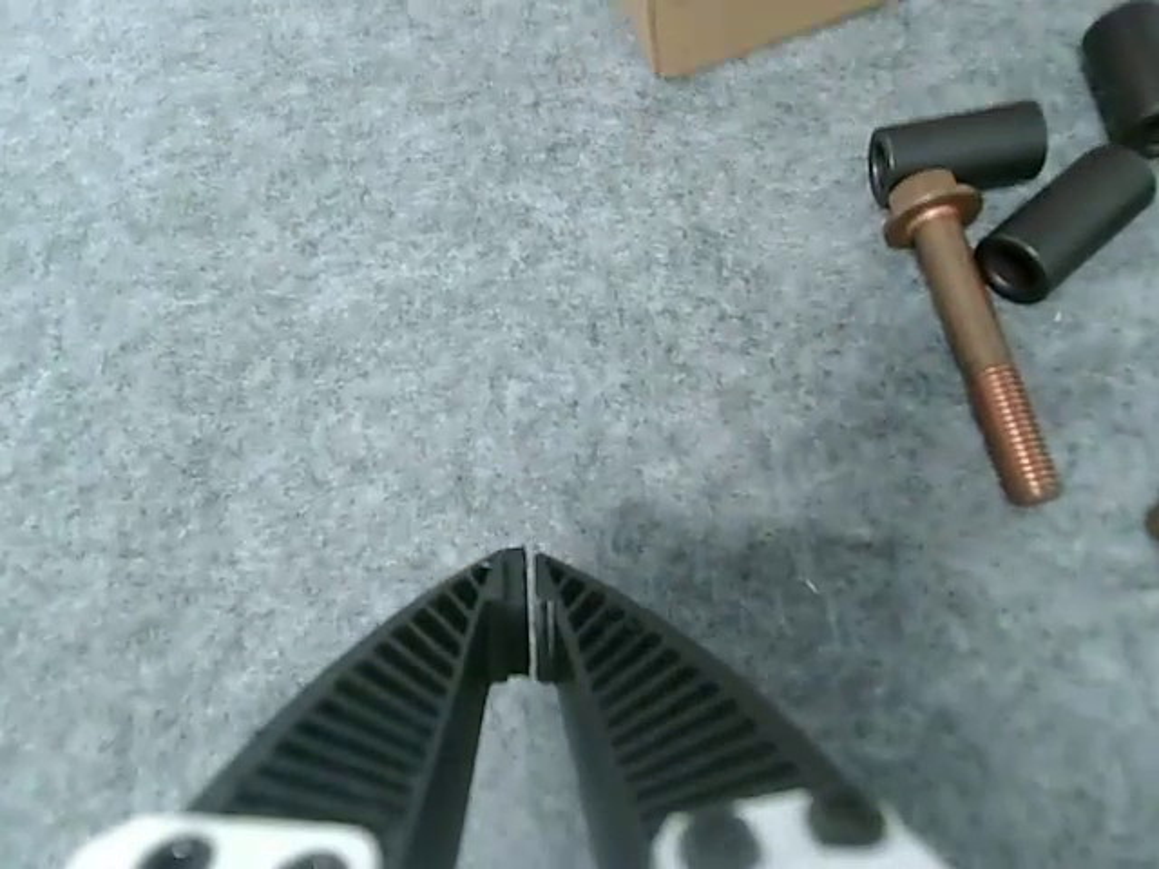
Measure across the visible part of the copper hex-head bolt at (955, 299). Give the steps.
True size ≈ 7.4 cm
Endpoints: (920, 172), (1012, 502)
Apparent size = sqrt((1012 - 920)^2 + (502 - 172)^2) = 343 px
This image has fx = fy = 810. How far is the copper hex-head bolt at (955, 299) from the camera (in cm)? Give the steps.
Depth = focal length * true size / apparent size = 810 * 7.4 / 343 = 17.5 cm
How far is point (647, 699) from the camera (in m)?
0.096
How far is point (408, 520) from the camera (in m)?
0.183
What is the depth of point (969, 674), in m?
0.151
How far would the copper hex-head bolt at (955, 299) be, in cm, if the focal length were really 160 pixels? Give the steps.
Depth = focal length * true size / apparent size = 160 * 7.4 / 343 = 3.5 cm
